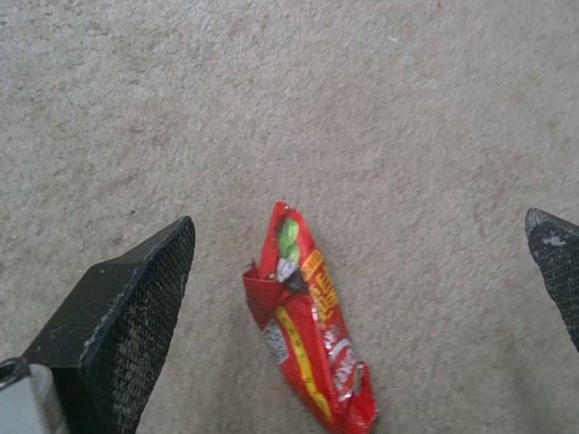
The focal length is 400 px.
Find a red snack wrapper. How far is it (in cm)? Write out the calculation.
Position in the image: (290, 291)
Endpoints: (270, 346), (342, 317)
Apparent size = √((342 − 270)² + (346 − 317)²) = 78 px
Real size ≈ 3.0 cm
Depth = focal length × real size ÷ apparent size = 400 × 3.0 ÷ 78 = 15.4 cm
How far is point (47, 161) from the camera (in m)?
0.182
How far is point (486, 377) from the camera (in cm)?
17.1
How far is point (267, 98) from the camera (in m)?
0.215
